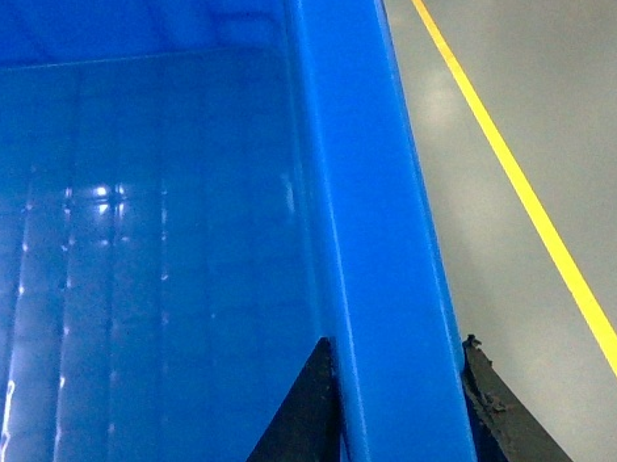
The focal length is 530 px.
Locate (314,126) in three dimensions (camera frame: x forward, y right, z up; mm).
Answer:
(86, 1, 17)

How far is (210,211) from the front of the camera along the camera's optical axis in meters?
0.253

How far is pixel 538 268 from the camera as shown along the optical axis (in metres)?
1.437

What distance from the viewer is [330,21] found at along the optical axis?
0.092 metres

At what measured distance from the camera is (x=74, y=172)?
265 mm

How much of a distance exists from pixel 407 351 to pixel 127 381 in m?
0.181

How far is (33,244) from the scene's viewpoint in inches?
9.99

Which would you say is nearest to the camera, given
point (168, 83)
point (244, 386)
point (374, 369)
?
point (374, 369)

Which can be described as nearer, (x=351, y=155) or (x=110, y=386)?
(x=351, y=155)

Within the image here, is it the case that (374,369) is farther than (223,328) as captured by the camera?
No

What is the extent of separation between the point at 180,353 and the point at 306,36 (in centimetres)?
17.0

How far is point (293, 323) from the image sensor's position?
0.749 ft

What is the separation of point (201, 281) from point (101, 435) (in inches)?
2.86

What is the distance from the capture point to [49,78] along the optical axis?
0.286 m

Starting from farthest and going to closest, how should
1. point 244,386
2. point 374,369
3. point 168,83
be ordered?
point 168,83 → point 244,386 → point 374,369

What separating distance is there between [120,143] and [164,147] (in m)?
0.023

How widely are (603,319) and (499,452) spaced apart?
4.733ft

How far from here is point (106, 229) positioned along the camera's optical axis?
25.4cm

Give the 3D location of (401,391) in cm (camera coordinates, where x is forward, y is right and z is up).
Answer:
(7.2, 1.3, -2.2)

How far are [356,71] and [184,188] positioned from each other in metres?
0.183

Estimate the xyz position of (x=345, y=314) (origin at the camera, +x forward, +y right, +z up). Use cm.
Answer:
(7.6, 0.5, -1.2)

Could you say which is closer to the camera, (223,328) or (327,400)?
(327,400)

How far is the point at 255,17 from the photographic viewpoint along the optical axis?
10.63 inches
